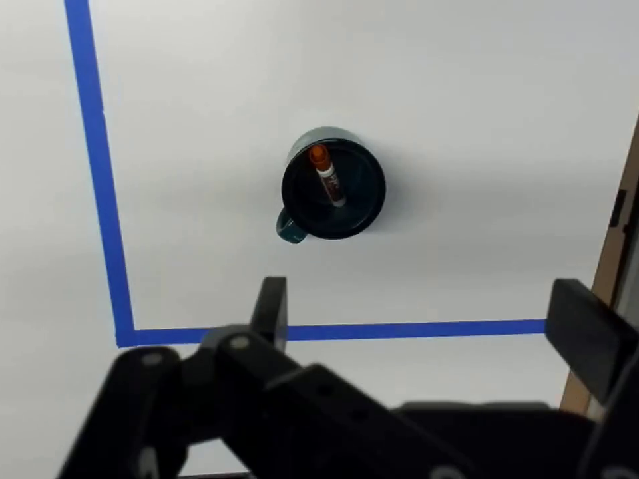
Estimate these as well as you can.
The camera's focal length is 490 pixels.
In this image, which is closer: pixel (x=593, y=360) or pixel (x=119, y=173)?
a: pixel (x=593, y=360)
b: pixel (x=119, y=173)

a

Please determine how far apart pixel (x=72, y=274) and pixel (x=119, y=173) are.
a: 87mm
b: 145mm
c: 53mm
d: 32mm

b

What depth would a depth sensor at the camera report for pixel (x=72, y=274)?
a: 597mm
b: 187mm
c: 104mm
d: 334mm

a

